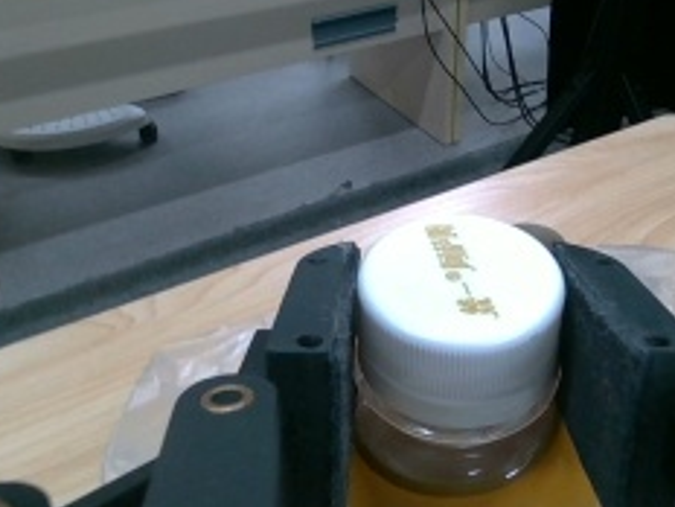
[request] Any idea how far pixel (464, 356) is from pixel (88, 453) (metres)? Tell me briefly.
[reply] Roughly 0.29 m.
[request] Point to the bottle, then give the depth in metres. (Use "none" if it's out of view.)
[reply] (464, 391), 0.08 m
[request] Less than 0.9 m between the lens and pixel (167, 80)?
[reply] no
